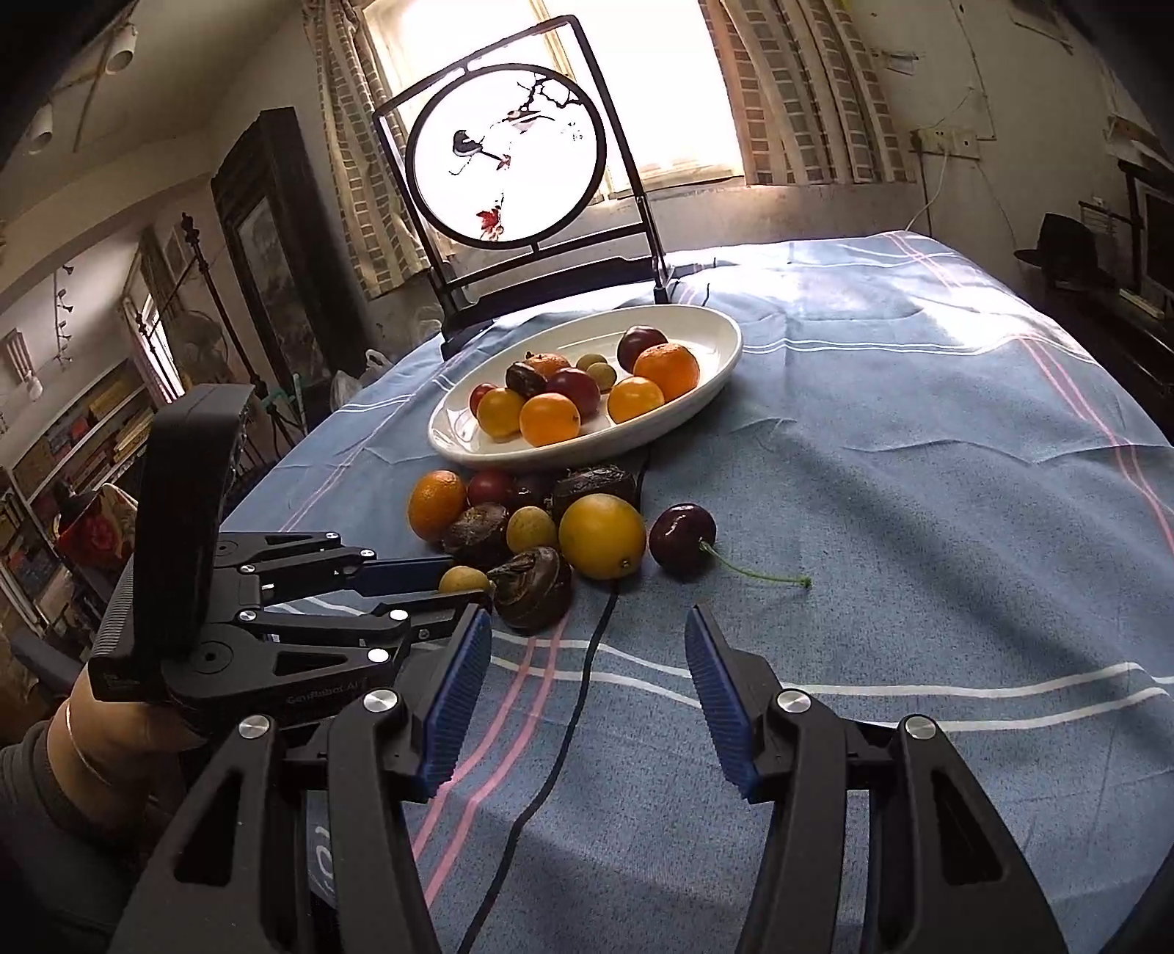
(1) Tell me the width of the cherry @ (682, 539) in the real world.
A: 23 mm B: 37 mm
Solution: A
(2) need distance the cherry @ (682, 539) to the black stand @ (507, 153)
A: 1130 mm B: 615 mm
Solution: B
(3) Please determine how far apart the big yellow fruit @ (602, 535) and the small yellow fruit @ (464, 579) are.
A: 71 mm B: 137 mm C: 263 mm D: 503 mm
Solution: A
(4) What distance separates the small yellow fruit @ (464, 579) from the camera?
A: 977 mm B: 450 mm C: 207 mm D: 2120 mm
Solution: C
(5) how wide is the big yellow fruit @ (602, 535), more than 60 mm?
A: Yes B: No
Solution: B
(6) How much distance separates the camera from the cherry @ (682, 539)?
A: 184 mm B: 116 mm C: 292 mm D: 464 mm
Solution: A
